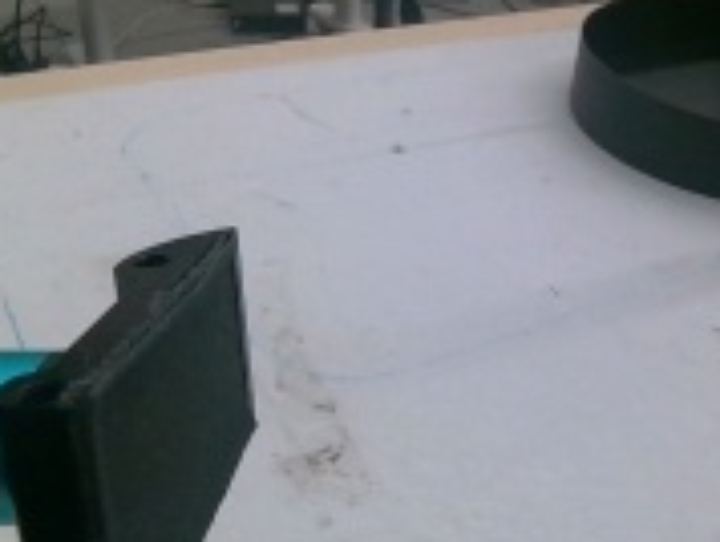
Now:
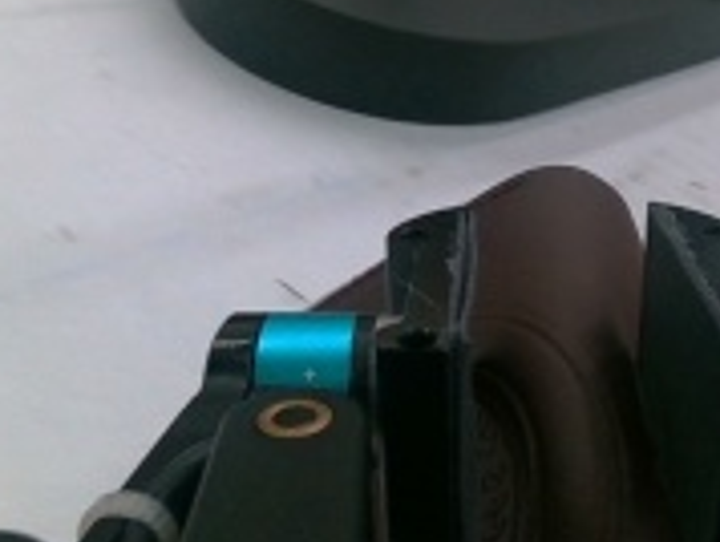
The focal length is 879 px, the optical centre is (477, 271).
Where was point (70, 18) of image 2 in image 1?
[509, 139]
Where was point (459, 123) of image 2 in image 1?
out of view
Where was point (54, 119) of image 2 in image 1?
[521, 211]
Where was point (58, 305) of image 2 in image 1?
[562, 338]
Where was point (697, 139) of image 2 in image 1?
out of view
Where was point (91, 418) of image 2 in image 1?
[606, 413]
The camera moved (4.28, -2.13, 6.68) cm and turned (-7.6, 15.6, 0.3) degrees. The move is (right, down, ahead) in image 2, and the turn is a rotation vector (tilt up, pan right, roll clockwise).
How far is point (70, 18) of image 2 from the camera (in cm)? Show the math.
In image 1: (509, 139)
Lens distortion: small
With the camera's turn undone = (509, 139) rotated by (7.6, -15.6, -0.3) degrees = (262, 11)
Disparity in x = 262 - 70 = 192 px
Pixels from centre = 262 - 477 = -215 px
Depth = (focal length · move right - pixels from centre · move ahead) / disparity = (879 · 4.28 - (-215) · 6.68) / 192 = (3762.12 - (-1436.2)) / 192 = 5198.32 / 192 = 27.1 cm
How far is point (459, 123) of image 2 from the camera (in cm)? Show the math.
In image 1: out of view, so can't triangulate
Depth by eye ≈ 27.6 cm
